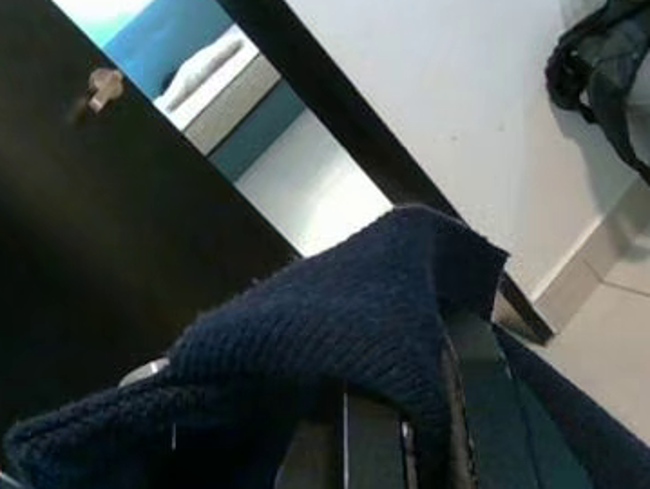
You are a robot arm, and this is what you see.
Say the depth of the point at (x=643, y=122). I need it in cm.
113.5 centimeters
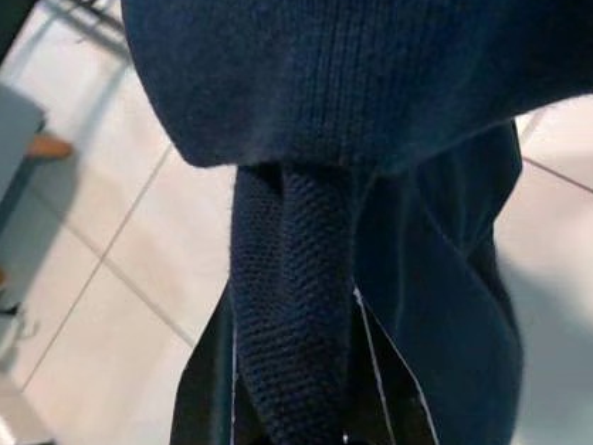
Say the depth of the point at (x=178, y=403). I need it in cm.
7.4 centimeters
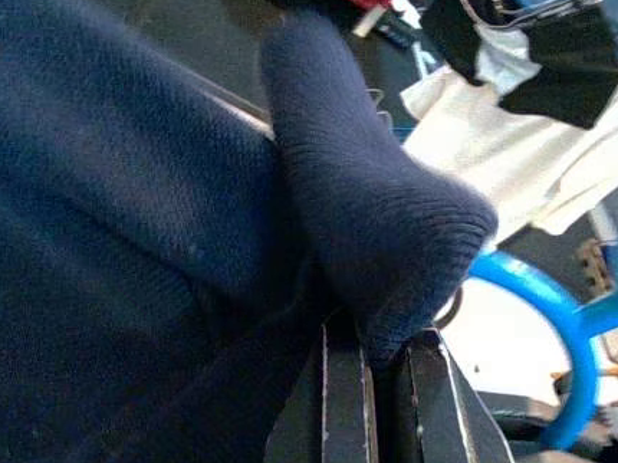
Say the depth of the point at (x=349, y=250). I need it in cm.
8.4 centimeters
